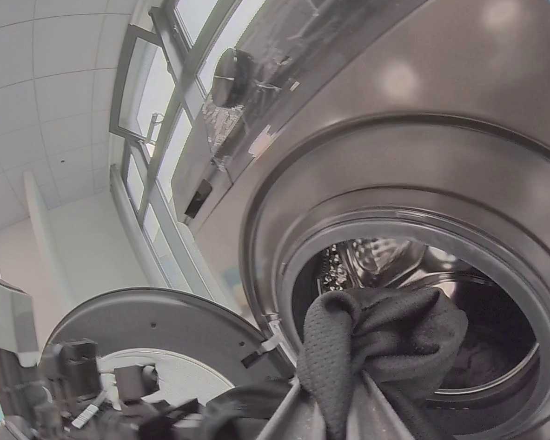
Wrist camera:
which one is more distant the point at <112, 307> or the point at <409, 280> The point at <409, 280> is the farther one.
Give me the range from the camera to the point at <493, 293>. Roughly 32.5 centimetres from the viewpoint.
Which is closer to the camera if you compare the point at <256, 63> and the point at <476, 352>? The point at <256, 63>, I think.
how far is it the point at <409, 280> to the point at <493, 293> It comes to 17.7 centimetres.
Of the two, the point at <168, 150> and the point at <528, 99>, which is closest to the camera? Looks like the point at <528, 99>.
